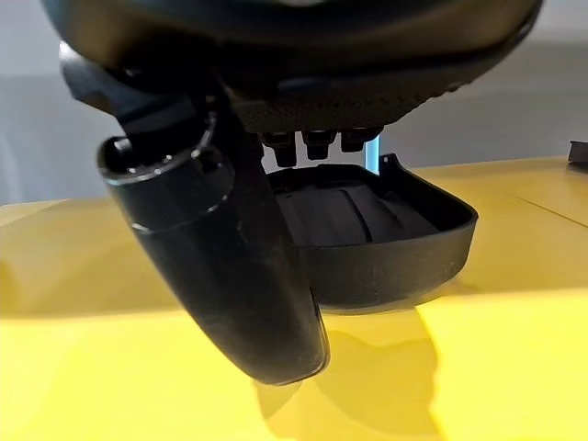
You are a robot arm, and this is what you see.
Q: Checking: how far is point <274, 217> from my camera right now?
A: 68 mm
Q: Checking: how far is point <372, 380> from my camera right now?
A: 100 mm
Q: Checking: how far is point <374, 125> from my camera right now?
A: 80 mm
